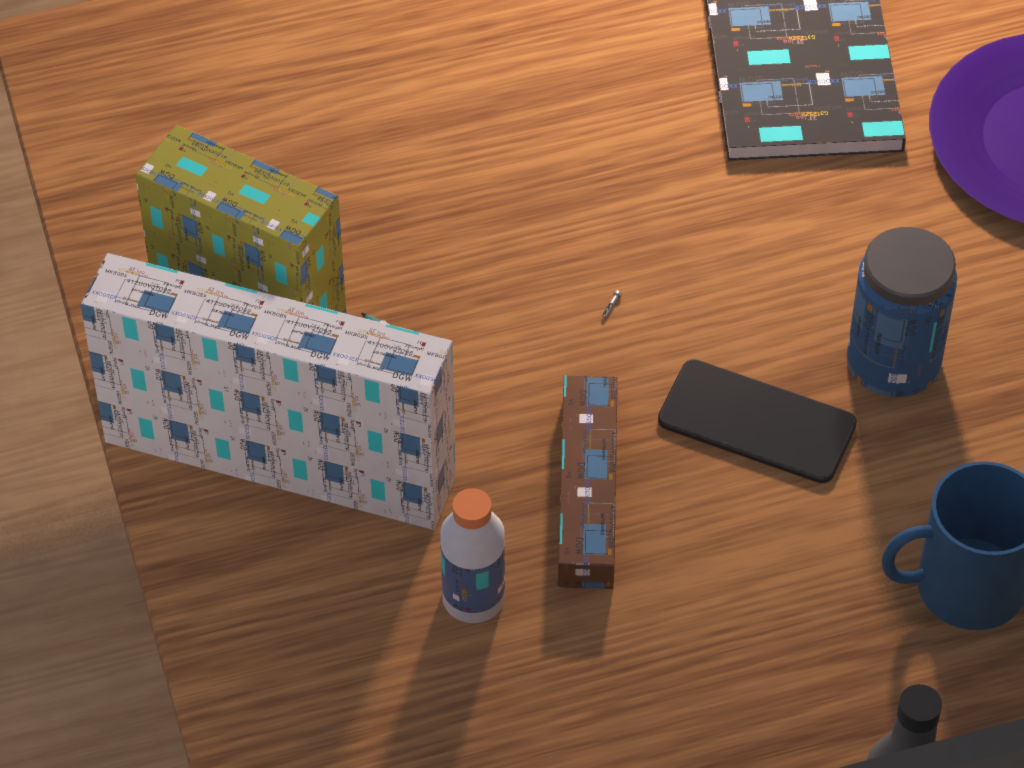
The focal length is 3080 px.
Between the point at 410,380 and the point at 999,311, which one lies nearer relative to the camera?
the point at 410,380

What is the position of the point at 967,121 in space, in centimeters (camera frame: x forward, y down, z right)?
(279.0, -23.8, 41.2)

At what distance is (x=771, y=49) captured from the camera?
2.830m

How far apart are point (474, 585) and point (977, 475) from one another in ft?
1.343

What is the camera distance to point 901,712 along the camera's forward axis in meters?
2.169

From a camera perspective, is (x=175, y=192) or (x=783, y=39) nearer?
(x=175, y=192)

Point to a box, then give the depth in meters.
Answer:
(588, 483), 2.518 meters

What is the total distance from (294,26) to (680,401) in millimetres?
559

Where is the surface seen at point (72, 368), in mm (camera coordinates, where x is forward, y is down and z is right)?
(3387, -17, -483)

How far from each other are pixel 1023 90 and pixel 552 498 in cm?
62.6

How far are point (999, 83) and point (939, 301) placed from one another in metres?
0.375

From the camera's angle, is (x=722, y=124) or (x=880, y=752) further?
(x=722, y=124)

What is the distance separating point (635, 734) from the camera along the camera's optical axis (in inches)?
95.26

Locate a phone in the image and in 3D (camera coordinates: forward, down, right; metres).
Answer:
(757,421), at (2.591, 0.032, 0.206)

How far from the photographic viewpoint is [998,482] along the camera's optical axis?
2456mm

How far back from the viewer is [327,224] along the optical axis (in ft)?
8.147

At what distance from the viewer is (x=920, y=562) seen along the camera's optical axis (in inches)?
97.92

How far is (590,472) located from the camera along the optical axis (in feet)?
8.283

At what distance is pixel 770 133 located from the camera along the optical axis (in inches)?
109.03
